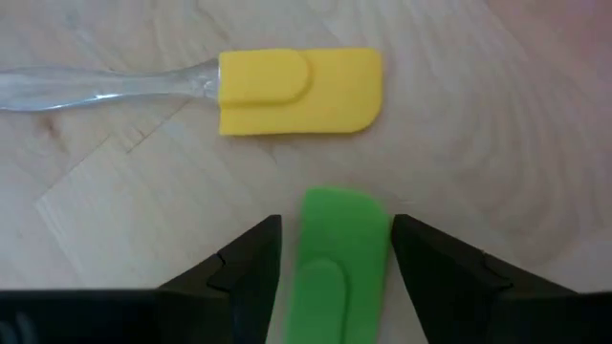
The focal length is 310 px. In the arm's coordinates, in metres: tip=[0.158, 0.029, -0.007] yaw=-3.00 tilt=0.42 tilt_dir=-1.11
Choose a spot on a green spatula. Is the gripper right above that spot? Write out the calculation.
Green spatula: at (345, 253)
Where the gripper would land: (337, 223)
Error right in the image ≈ 0.002 m
Error up in the image ≈ -0.011 m
Image right, in the arm's axes = (cos(yaw), sin(yaw)) = (cos(-3.00), sin(-3.00)) = (-0.990, -0.141)
Image up, in the arm's axes = (-sin(yaw), cos(yaw)) = (0.141, -0.990)
Move = error right * image right + error up * image up = 0.002 * (-0.990, -0.141) + (-0.011) * (0.141, -0.990) = (-0.004, 0.011) m
New position = tip + move = (0.158, 0.029) + (-0.004, 0.011) = (0.154, 0.040) m
Length of the move = sqrt((-0.004)^2 + 0.011^2) = 0.012 m
Lined up (within 0.02 m)? 0.012 < 0.02, so yes
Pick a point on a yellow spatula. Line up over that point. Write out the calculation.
Yellow spatula: at (298, 91)
Where the gripper would land: (337, 223)
Error right in the image ≈ -0.014 m
Error up in the image ≈ 0.049 m
Image right, in the arm's axes = (cos(yaw), sin(yaw)) = (cos(-3.00), sin(-3.00)) = (-0.990, -0.141)
Image up, in the arm's axes = (-sin(yaw), cos(yaw)) = (0.141, -0.990)
Move = error right * image right + error up * image up = -0.014 * (-0.990, -0.141) + 0.049 * (0.141, -0.990) = (0.021, -0.047) m
New position = tip + move = (0.158, 0.029) + (0.021, -0.047) = (0.179, -0.018) m
Length of the move = sqrt(0.021^2 + (-0.047)^2) = 0.051 m
Lined up already (within 0.02 m)? 0.051 >= 0.02, so no
